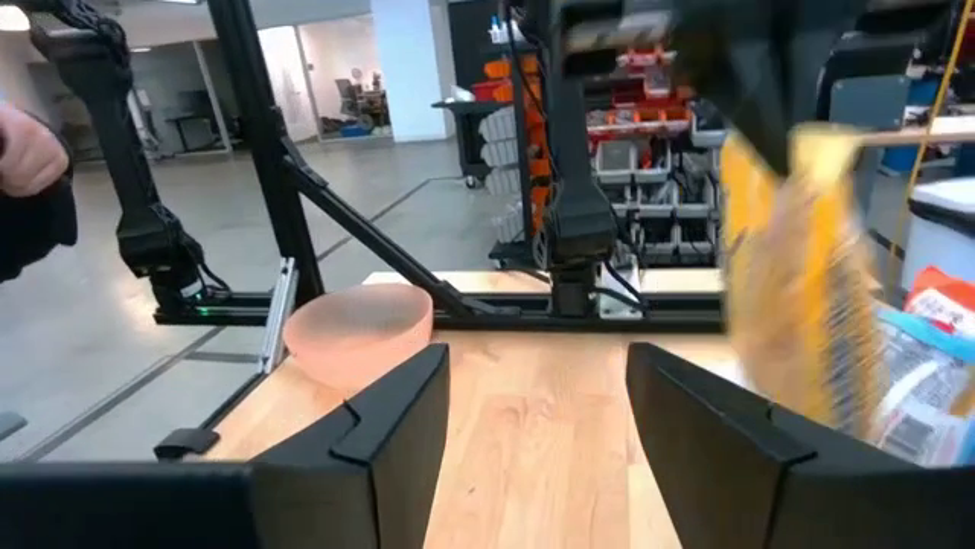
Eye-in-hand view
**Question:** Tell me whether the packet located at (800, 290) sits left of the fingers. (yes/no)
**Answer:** No.

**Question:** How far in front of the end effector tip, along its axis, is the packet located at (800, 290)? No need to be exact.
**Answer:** About 8 centimetres along the axis.

